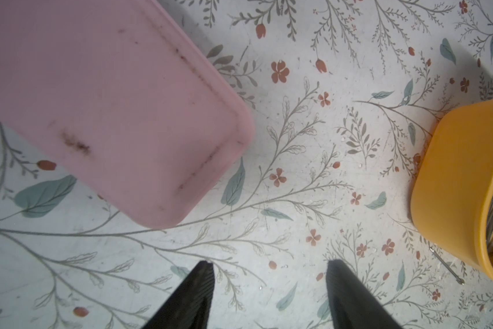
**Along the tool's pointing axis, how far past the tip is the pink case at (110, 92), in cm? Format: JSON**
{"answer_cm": 3.8}

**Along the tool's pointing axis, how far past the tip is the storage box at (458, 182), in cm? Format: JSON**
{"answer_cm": 7.7}

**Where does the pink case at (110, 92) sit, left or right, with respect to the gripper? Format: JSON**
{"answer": "left"}

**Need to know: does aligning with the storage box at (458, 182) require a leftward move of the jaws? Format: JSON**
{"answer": false}

